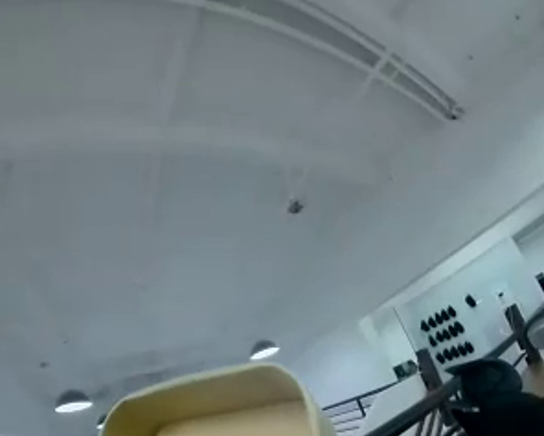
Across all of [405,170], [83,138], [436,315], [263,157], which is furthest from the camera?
[436,315]

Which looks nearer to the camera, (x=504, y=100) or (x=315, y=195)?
(x=504, y=100)

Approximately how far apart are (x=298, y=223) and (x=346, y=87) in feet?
6.521

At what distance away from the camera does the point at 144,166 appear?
2808mm

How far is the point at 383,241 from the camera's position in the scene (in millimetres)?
3739

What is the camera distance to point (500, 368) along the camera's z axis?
61.6 centimetres

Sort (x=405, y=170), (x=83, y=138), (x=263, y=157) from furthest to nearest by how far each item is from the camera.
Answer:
(x=405, y=170) → (x=263, y=157) → (x=83, y=138)

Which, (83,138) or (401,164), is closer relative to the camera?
(83,138)

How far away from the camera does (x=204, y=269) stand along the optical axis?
4166mm

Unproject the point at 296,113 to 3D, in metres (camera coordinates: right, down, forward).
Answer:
(0.230, -1.069, 2.929)

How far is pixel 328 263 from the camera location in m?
4.559

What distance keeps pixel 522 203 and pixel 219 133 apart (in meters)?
3.178

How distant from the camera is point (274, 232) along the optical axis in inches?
163.09

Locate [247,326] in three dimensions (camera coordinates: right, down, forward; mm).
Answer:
(-568, 2220, 5534)

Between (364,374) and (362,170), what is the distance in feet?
11.700

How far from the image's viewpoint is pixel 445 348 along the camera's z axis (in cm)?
430.9

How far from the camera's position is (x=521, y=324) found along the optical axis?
84.11 inches

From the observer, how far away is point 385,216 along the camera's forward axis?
12.275 feet

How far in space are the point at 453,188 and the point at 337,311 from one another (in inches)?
103.18

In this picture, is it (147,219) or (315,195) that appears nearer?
(147,219)

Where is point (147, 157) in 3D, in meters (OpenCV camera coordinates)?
(-1.176, -0.618, 2.743)

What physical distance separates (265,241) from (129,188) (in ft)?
6.609

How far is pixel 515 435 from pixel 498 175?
290.2cm
